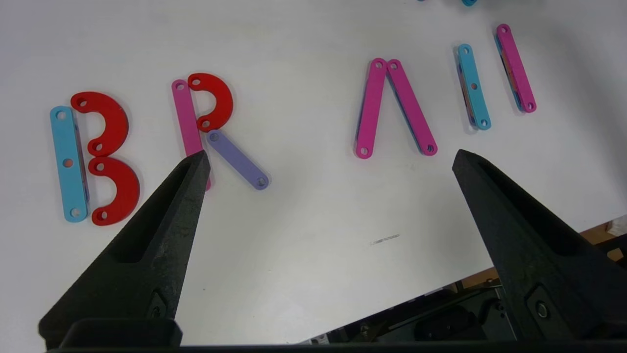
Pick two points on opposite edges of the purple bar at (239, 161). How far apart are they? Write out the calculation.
Physical size ~ 8.9 cm
Edge pixels: (209, 132), (266, 187)
Apparent size = sqrt((266 - 209)**2 + (187 - 132)**2) = 79 px
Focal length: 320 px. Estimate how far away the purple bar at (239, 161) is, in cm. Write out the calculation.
Distance from the camera = focal length * physical size / apparent size = 320 * 8.9 / 79 = 36.1 cm
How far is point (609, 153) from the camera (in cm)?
44.6
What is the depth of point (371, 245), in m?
0.365
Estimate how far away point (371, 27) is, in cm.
41.5
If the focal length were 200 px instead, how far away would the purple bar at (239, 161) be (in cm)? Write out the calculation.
Distance from the camera = focal length * physical size / apparent size = 200 * 8.9 / 79 = 22.5 cm
